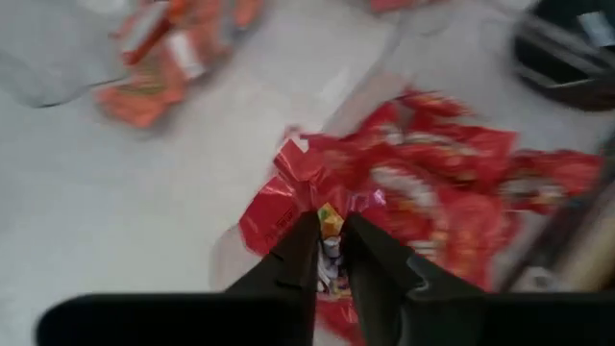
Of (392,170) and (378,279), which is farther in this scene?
(392,170)

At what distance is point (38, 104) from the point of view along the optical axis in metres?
0.364

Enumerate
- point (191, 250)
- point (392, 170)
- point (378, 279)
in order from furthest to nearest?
point (191, 250), point (392, 170), point (378, 279)

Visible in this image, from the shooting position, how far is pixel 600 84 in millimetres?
267

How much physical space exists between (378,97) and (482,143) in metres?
0.115

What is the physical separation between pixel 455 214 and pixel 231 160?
8.31 inches

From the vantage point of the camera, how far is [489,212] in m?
0.218

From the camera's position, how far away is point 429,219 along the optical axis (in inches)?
8.55

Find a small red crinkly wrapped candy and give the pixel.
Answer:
[289, 193]

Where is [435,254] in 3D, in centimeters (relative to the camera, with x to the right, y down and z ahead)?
(9.0, 5.6, 21.5)

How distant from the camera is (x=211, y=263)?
29.5 centimetres

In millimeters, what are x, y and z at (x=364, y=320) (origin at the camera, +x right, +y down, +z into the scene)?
(17, 42, 89)

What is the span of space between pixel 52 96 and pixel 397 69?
39.6cm

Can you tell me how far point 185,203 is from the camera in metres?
0.312

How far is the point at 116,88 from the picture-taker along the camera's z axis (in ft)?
1.051

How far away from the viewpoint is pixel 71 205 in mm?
329

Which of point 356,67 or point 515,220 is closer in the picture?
point 515,220

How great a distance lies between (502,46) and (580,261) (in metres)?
0.207
